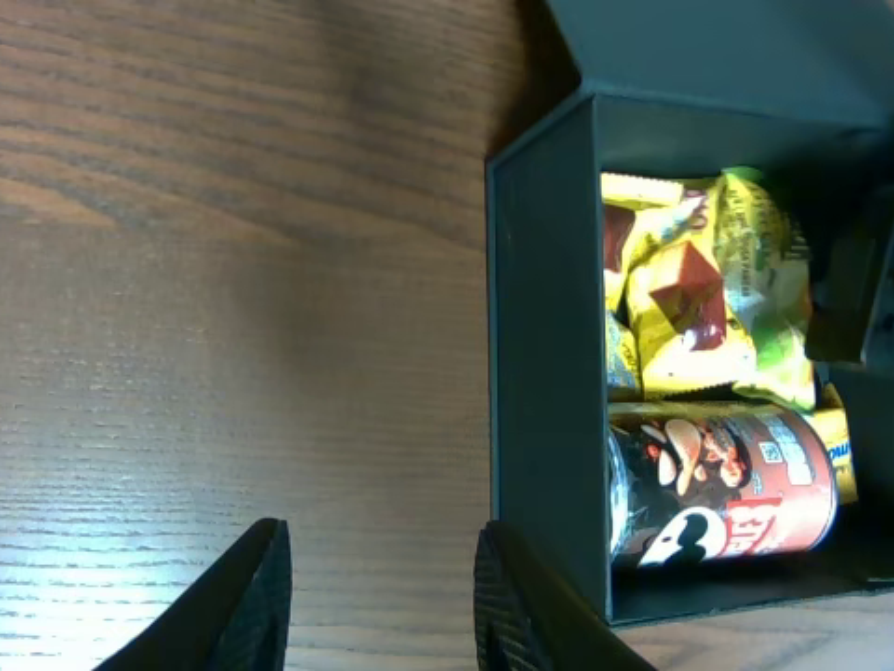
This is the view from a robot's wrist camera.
* **the snack can at [723, 472] left-right relation to gripper:** right
* **the dark lid at [798, 58] depth:** 24.7 centimetres
* **the dark lid at [798, 58] left/right of gripper:** right
* **end effector tip to the box at [766, 84] distance:** 24.1 centimetres
